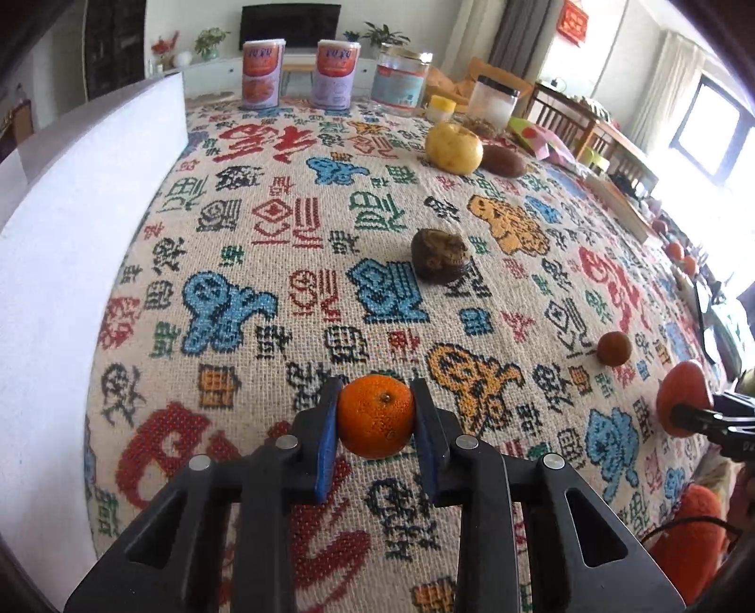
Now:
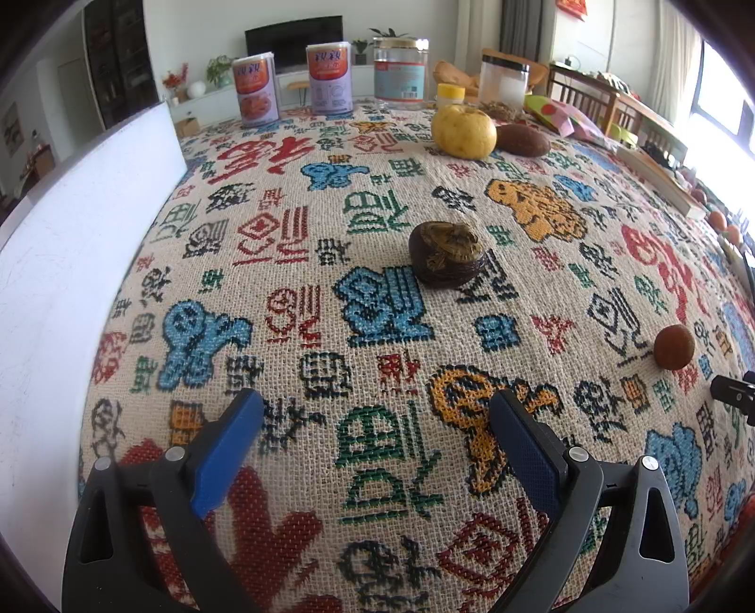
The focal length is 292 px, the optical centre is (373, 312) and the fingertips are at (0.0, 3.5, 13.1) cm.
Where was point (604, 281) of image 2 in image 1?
[559, 291]
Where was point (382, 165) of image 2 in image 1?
[380, 169]
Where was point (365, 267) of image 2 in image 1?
[372, 260]
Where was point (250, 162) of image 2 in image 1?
[255, 146]
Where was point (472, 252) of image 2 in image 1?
[462, 258]
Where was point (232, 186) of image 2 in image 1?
[240, 168]
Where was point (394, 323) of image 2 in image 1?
[399, 307]
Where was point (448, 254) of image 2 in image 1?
[444, 258]
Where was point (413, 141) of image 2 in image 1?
[406, 149]
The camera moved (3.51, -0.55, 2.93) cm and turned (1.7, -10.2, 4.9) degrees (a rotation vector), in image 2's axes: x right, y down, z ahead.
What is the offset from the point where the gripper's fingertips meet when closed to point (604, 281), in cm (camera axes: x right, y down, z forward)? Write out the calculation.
Match in image 1: (559, 291)
Lens distortion: too large to triangulate
Estimated depth ≈ 15.5 cm
Right of the camera ≈ 16.0 cm
Down from the camera ≈ -2.2 cm
Offset = (right, down, depth) - fingertips = (16.0, -2.2, 15.5) - (0.0, 3.5, 13.1) = (16.0, -5.7, 2.4) cm
Between the fingers? no
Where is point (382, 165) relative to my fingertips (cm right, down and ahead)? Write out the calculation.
Match in image 1: (380, 169)
Lens distortion: small
With the camera's turn undone = (380, 169) rotated by (-1.7, 10.2, -4.9) degrees = (420, 175)
Disparity in x = 420 - 382 = 38 px
Pixels from centre = 420 - 373 = 47 px
Depth = (focal length × move right - pixels from centre × move ahead) / disparity = (292 × 3.51 - 47 × 2.93) / 38 = (1024.92 - 137.71) / 38 = 887.21 / 38 = 23.3 cm
Right of the camera ≈ 0.8 cm
Down from the camera ≈ -12.9 cm
Offset = (right, down, depth) - fingertips = (0.8, -12.9, 23.3) - (0.0, 3.5, 13.1) = (0.8, -16.4, 10.2) cm
Between the fingers? no
